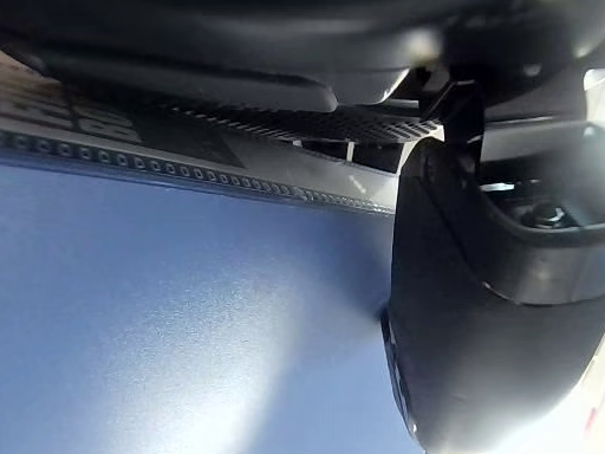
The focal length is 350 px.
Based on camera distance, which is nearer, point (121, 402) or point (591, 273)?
point (591, 273)

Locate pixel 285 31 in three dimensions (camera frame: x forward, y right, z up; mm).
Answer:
(47, -2, 25)

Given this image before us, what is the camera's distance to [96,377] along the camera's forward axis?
0.216ft

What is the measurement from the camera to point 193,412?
0.258ft

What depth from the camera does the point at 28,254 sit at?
54 mm

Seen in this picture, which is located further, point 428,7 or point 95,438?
point 95,438

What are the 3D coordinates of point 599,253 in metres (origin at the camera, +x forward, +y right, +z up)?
(0.044, 0.040, -0.004)

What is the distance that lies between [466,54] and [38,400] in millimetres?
87

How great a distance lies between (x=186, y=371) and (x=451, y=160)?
67mm

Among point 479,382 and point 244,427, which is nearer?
point 479,382

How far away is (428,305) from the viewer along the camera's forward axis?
0.228 ft

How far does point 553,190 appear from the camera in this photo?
5.5 centimetres

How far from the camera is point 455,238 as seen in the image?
0.197 feet

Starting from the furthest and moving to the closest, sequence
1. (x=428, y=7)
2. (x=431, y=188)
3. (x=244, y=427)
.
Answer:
(x=244, y=427) → (x=431, y=188) → (x=428, y=7)

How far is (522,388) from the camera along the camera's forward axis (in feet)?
0.203

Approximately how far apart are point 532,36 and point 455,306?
0.142 ft

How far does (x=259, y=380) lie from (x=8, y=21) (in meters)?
0.078

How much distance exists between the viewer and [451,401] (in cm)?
7.0

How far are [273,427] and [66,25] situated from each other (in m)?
0.094

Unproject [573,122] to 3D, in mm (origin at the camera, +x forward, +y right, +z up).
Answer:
(51, 41, 16)

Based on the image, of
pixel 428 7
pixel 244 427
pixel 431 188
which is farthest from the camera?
pixel 244 427

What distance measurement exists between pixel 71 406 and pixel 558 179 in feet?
0.304

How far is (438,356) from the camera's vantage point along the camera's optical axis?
0.228 ft
